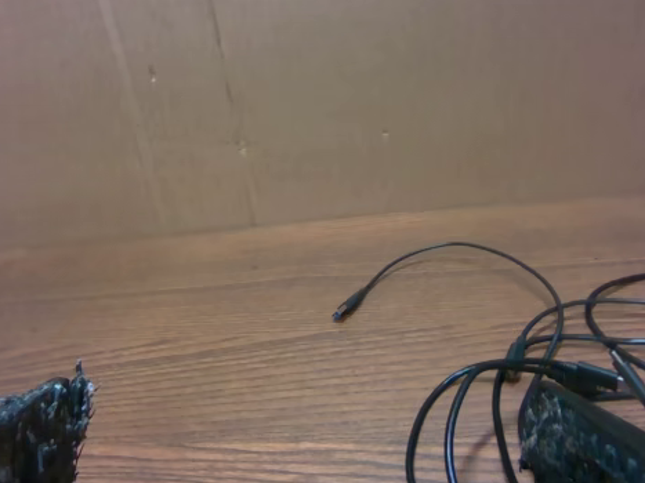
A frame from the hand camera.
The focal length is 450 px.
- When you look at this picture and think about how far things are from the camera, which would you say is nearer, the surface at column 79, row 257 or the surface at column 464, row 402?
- Going with the surface at column 464, row 402.
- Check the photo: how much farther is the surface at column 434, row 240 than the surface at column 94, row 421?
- Estimated 7.6 inches.
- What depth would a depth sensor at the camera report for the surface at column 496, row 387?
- Approximately 12.8 inches.
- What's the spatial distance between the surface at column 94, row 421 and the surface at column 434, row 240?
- Somewhere around 15.5 inches.
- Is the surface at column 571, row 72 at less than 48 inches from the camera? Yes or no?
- yes
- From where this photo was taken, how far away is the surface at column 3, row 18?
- Depth: 22.0 inches.
